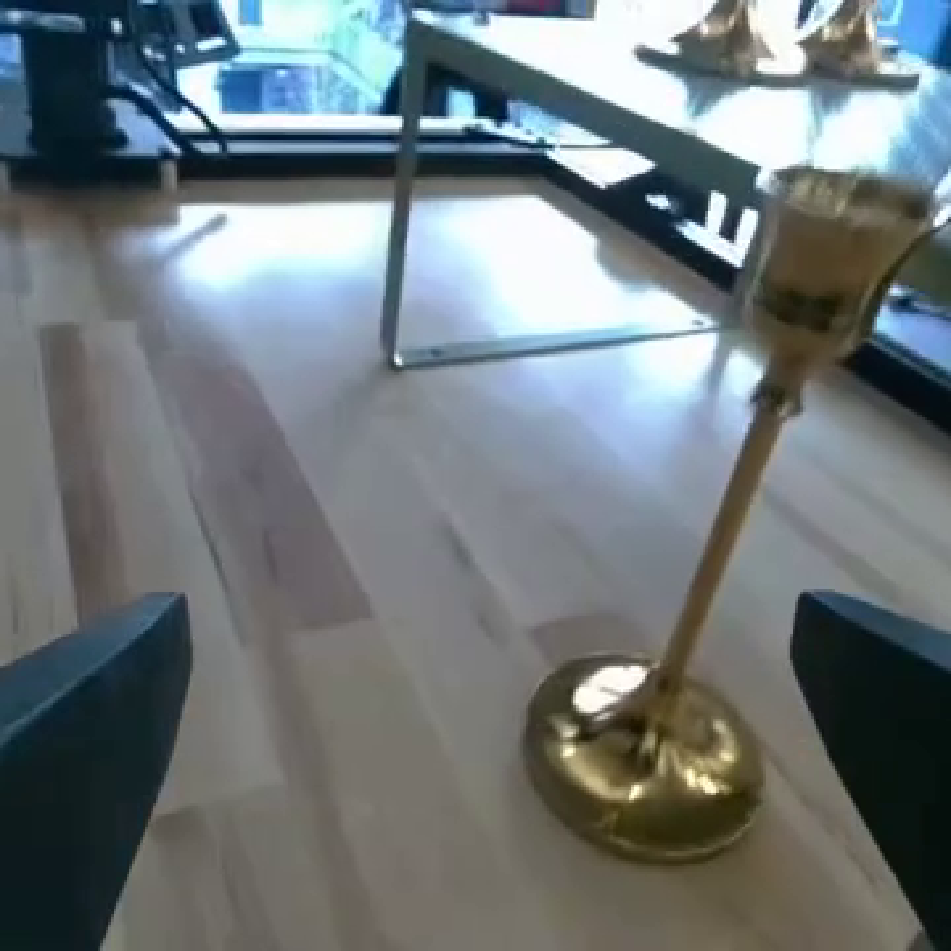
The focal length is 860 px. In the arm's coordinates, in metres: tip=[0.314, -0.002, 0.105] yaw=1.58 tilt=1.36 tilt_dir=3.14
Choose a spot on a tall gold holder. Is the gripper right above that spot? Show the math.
Tall gold holder: pixel (698, 582)
Spot straight below the gripper: below the picture
Error right in the picture ≈ 0.058 m
Error up in the picture ≈ 0.076 m
Picture right, in the arm's axes = (cos(yaw), sin(yaw)) = (cos(1.58), sin(1.58)) = (-0.009, 1.000)
Picture up, in the arm's axes = (-sin(yaw), cos(yaw)) = (-1.000, -0.009)
Move = error right * picture right + error up * picture up = 0.058 * (-0.009, 1.000) + 0.076 * (-1.000, -0.009) = (-0.077, 0.057) m
Target = tip + move = (0.314, -0.002) + (-0.077, 0.057) = (0.237, 0.055) m
Distance to move = sqrt((-0.077)^2 + 0.057^2) = 0.096 m
Lined up (within 0.02 m)? 0.096 >= 0.02, so no
